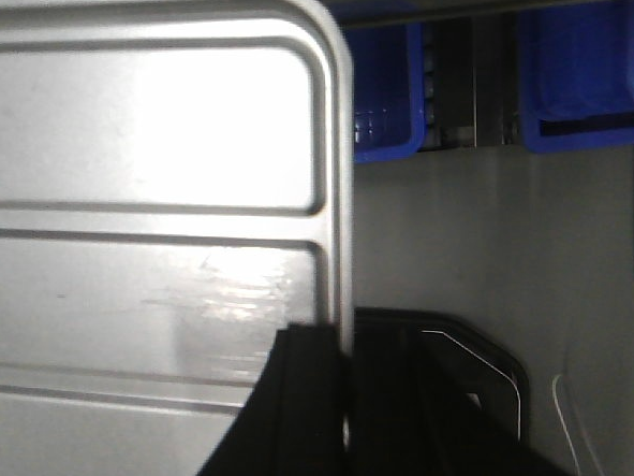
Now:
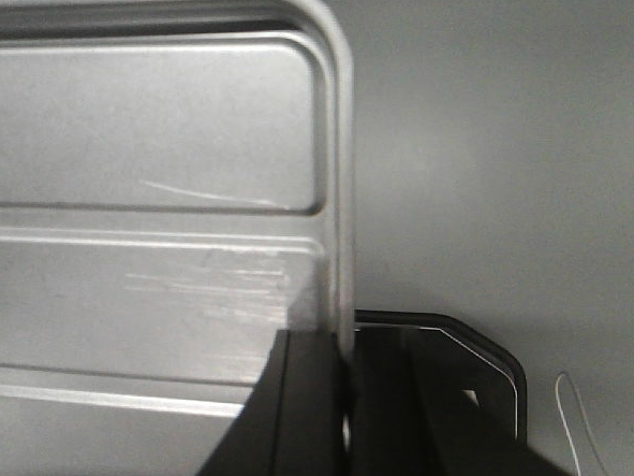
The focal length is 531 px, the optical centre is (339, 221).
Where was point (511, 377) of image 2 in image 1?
[513, 380]
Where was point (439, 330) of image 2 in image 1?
[441, 333]
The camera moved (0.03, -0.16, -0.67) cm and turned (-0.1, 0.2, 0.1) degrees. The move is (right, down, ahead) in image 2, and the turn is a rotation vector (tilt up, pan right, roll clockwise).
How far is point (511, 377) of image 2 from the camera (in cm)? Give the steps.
Match in image 1: (513, 380)
Lens distortion: small
Without the rotation = (513, 380) rotated by (0.1, -0.2, -0.1) degrees = (511, 379)
Disparity in y = 379 - 377 = 2 px, too small to triangulate
Depth by eye: about 86.8 cm
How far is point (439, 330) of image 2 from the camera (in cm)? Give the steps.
Match in image 1: (441, 333)
Lens distortion: small
Without the rotation = (441, 333) rotated by (0.1, -0.2, -0.1) degrees = (439, 332)
Disparity in y = 332 - 330 = 2 px, too small to triangulate
Depth by eye: about 91.8 cm
